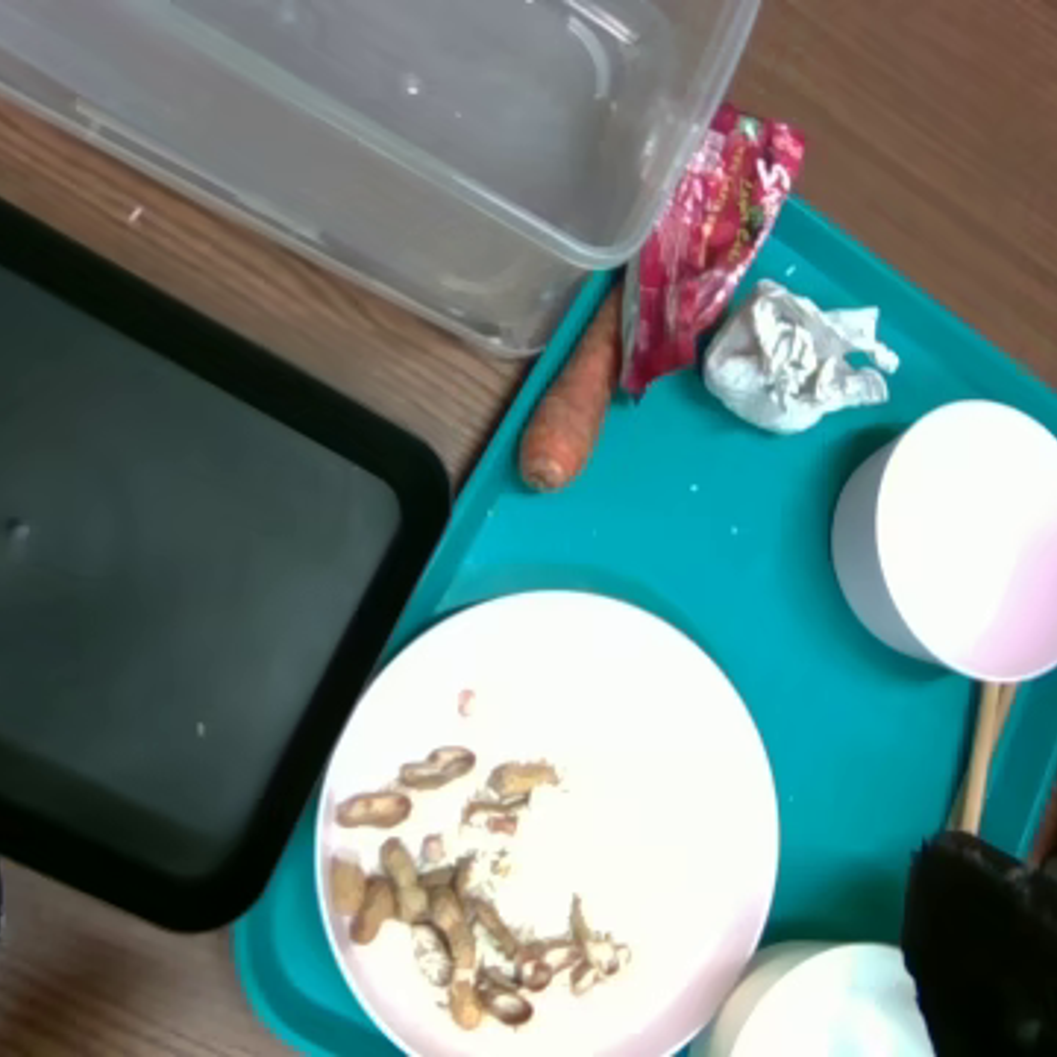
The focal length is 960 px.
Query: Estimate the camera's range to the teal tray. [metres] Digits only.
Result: 0.413
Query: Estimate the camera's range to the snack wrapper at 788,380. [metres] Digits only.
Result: 0.388
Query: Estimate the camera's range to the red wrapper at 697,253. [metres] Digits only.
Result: 0.407
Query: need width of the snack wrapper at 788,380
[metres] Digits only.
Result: 0.055
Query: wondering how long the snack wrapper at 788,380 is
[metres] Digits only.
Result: 0.077
